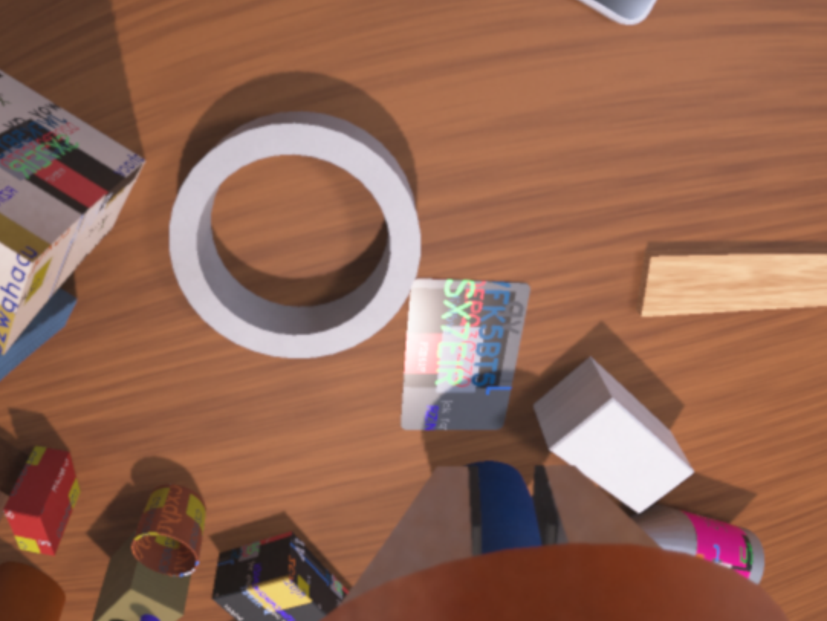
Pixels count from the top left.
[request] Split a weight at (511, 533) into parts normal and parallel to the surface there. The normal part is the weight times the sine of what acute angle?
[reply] approx. 7°
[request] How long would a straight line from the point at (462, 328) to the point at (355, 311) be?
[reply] approx. 5.6 centimeters
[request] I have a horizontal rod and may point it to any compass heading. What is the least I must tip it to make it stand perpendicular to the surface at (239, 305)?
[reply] approx. 0°
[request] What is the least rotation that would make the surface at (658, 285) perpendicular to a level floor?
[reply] approx. 90°
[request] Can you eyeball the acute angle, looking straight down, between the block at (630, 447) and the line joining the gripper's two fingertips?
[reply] approx. 45°
